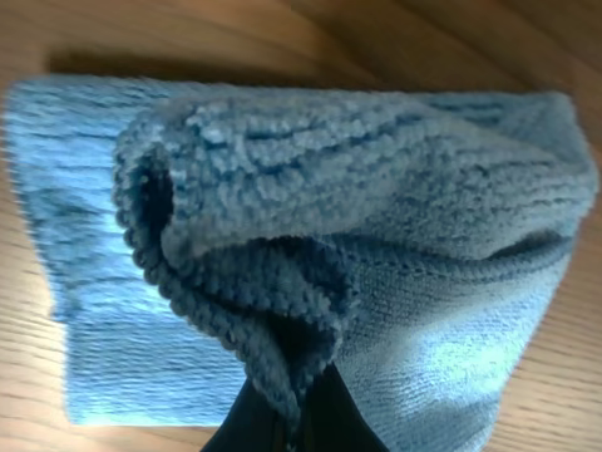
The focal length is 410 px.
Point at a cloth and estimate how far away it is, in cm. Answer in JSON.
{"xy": [420, 190], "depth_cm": 11.3}
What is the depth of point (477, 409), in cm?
15.8
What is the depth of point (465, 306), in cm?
13.2
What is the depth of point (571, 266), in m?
0.16
